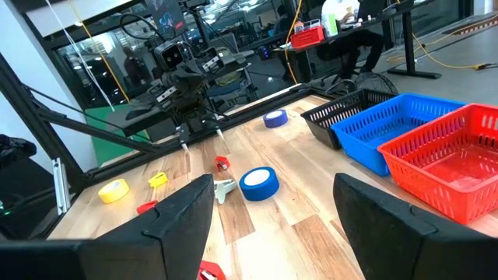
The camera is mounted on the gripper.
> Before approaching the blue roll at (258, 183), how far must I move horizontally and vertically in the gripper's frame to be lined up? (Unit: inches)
The in-plane displacement from the gripper axis to the blue roll at (258, 183) amounts to 0.1 inches to the left and 5.7 inches down.
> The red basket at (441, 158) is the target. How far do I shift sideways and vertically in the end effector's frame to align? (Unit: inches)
Shift 9.5 inches to the right and 3.2 inches down.
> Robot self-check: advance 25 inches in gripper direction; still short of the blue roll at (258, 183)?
No.
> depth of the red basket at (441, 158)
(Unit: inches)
About 13.1 inches.
